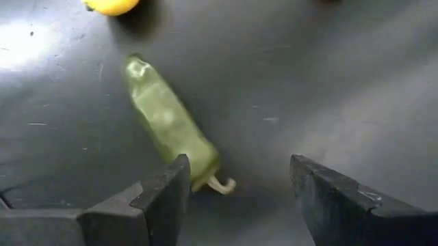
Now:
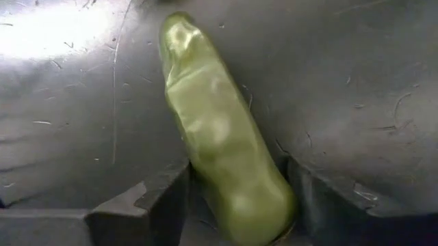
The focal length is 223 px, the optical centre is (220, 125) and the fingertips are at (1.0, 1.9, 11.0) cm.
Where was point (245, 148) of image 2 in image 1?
[183, 125]
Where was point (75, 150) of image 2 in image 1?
[66, 144]
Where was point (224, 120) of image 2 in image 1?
[170, 112]
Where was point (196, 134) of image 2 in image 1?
[156, 121]
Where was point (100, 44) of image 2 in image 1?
[86, 67]
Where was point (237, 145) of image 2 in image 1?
[179, 124]
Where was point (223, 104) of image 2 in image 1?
[168, 103]
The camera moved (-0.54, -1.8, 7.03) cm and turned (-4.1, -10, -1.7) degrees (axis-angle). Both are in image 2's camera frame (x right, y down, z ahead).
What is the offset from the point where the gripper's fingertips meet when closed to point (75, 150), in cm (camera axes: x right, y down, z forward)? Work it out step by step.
In image 1: (66, 144)
Lens distortion: small
Corrected for the turn = (66, 144) rotated by (4.1, 10, 1.7) degrees = (118, 123)
Parallax in x = 118 - 75 = 43 px
Pixels from centre = 118 - 220 = -102 px
Depth = (focal length * move right - pixels from centre * move ahead) / parallax = (223 * (-0.54) - (-102) * 7.03) / 43 = (-120.42 - (-717.06)) / 43 = 596.64 / 43 = 13.9 cm
Right of the camera ≈ -9.2 cm
Down from the camera ≈ 1.6 cm
From the fingertips = (right, down, depth) - fingertips = (-9.2, 1.6, 13.9) - (1.0, 1.9, 11.0) = (-10.2, -0.3, 2.9) cm
Would the fingertips close on that exact spot? no
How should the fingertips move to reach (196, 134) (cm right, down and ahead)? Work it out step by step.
In image 1: (156, 121)
Lens distortion: small
Corrected for the turn = (156, 121) rotated by (4.1, 10, 1.7) degrees = (197, 104)
Parallax in y = 104 - 134 = -30 px
Pixels from centre = 104 - 125 = -21 px
Depth = (focal length * move down - pixels from centre * move ahead) / parallax = (223 * (-1.8) - (-21) * 7.03) / (-30) = (-401.4 - (-147.63)) / (-30) = -253.77 / (-30) = 8.5 cm
Right of the camera = (x - centre x) * depth / focal length = (196 - 220) * 8.5 / 223 = -0.9 cm
Down from the camera = (y - centre y) * depth / focal length = (134 - 125) * 8.5 / 223 = 0.3 cm
From the fingertips = (right, down, depth) - fingertips = (-0.9, 0.3, 8.5) - (1.0, 1.9, 11.0) = (-1.9, -1.6, -2.5) cm
Would the fingertips close on that exact spot? no
